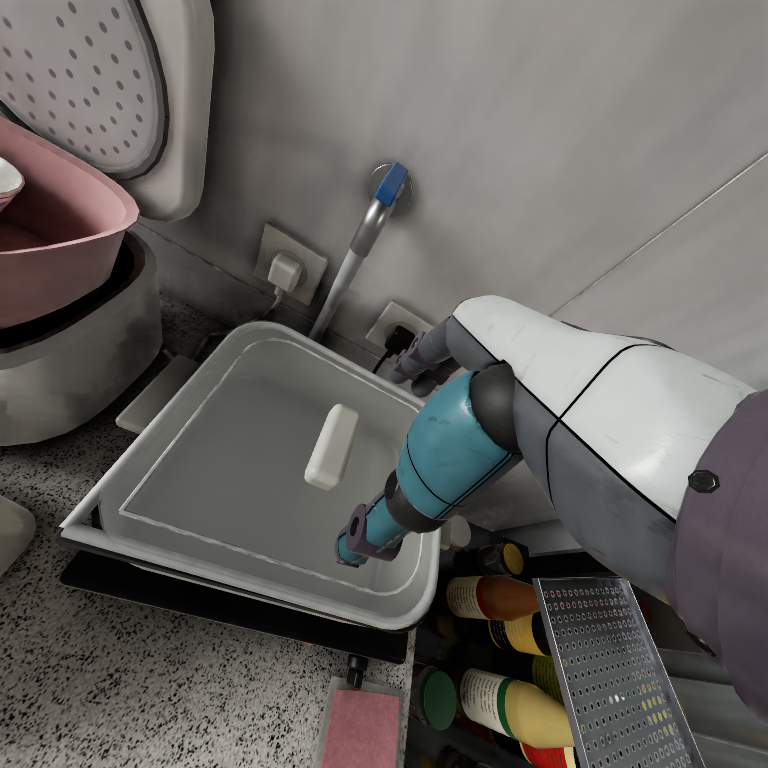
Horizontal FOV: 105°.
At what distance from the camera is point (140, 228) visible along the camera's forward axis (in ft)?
1.308

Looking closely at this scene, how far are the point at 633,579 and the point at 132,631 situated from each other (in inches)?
16.37

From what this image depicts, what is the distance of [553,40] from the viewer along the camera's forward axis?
0.713ft

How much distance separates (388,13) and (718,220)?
34.2 cm

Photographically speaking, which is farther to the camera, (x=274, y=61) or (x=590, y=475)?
(x=274, y=61)

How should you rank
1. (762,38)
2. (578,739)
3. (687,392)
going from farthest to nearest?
(578,739) → (762,38) → (687,392)

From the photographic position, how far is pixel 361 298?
414 millimetres

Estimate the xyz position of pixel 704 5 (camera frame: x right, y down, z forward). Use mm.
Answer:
(214, -253, 195)

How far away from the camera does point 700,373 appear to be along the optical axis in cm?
6.2

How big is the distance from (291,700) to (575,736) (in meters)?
0.339

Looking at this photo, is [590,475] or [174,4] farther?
[174,4]

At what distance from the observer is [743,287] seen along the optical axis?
31.3 centimetres

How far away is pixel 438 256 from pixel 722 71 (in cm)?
24.0

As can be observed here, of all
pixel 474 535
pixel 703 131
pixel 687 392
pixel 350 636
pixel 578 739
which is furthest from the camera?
pixel 474 535

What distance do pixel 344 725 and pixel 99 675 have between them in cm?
24.4

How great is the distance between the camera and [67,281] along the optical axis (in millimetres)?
225

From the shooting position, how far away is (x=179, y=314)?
46.9 cm

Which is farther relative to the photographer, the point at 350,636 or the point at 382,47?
the point at 350,636

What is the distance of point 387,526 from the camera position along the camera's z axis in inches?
5.23

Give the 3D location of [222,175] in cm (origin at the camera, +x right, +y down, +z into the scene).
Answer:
(-18.2, -23.5, 32.9)

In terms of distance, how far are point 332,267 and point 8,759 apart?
0.515m

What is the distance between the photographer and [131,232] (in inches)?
12.83

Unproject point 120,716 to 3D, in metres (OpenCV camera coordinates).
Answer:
(-0.228, 0.288, 0.253)
